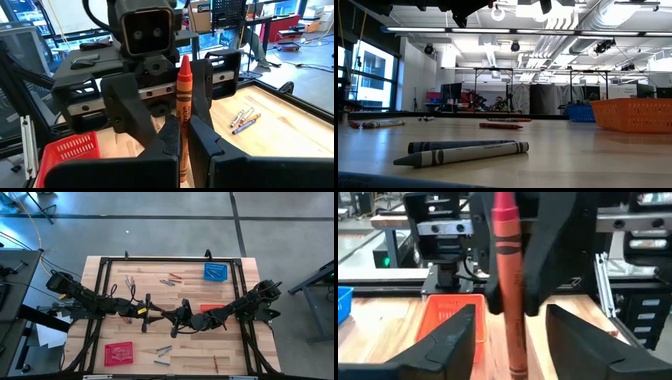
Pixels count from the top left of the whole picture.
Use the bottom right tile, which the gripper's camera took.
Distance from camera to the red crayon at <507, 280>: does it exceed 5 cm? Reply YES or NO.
YES.
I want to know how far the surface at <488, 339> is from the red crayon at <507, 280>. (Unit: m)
Approximately 0.395 m.
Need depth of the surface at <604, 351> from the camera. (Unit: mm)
Approximately 67 mm.
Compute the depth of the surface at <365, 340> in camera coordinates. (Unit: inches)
Approximately 17.6 in.
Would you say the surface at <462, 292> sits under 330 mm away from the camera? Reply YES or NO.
NO.
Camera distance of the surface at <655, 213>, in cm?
Approximately 14.2 cm.
